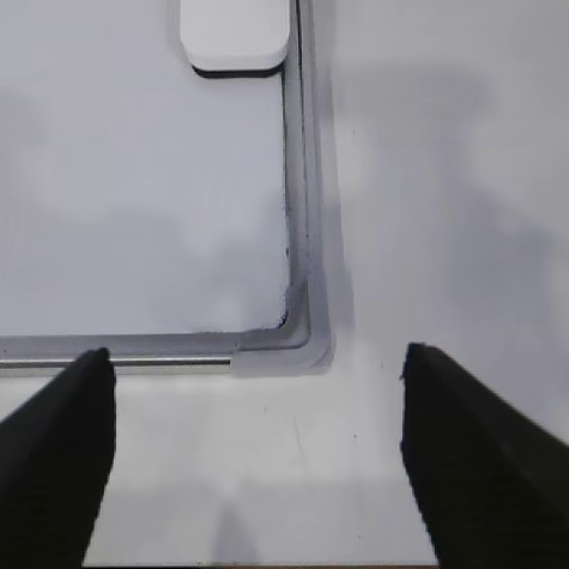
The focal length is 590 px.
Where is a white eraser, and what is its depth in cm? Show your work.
Pixel: (231, 32)
Edge pixels: (181, 33), (289, 33)
Apparent size = 289 − 181 = 108 px
Actual size ≈ 5.9 cm
Distance from the camera = focal length × actual size / apparent size = 590 × 5.9 / 108 = 32.2 cm
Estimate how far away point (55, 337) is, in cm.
28.6
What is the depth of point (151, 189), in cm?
31.9
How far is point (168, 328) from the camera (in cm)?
28.8
